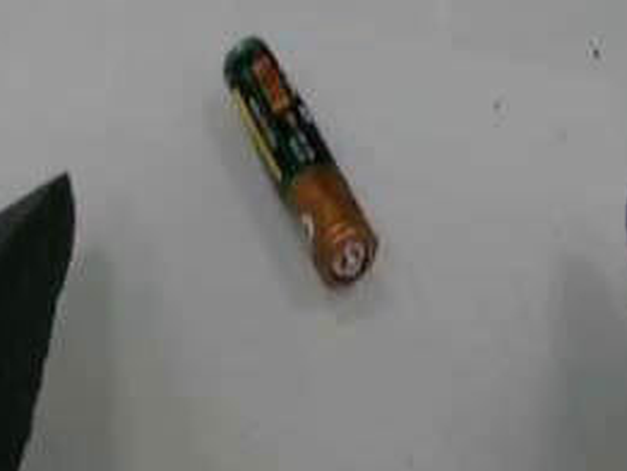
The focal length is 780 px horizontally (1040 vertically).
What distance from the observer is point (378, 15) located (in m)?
0.17

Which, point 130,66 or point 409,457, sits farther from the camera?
point 130,66

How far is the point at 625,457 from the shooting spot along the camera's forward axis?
114 millimetres

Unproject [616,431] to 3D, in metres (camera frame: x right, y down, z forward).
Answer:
(0.044, 0.021, 0.116)

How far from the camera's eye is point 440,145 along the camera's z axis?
0.482ft

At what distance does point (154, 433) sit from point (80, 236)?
0.109ft

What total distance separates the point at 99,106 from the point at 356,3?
58mm

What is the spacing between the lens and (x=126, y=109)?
149mm

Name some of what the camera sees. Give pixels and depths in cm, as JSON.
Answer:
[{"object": "small battery", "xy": [299, 157], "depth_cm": 13.0}]

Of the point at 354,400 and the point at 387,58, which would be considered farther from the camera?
the point at 387,58

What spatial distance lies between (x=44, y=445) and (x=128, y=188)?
0.04 meters

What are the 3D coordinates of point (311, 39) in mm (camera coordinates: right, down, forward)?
(-1, -31, 163)

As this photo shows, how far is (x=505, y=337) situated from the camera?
0.408ft

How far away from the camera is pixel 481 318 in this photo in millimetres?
126

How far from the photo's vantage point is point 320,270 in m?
0.13

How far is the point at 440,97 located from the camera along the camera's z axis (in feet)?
0.51

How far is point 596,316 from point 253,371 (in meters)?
0.06
